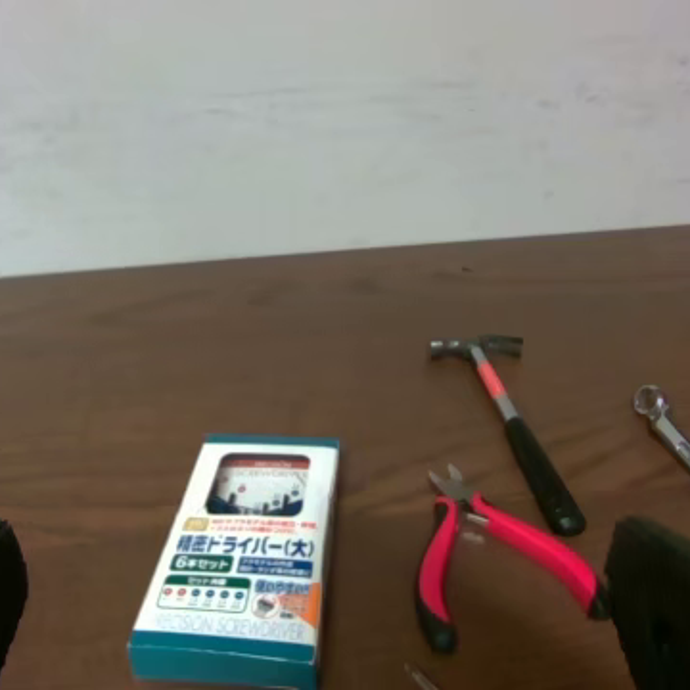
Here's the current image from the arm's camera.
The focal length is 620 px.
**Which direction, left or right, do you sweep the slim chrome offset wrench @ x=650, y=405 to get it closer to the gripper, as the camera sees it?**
Left

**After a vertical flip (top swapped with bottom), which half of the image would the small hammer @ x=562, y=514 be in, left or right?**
Right

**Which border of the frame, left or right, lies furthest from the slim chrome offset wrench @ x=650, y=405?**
Left

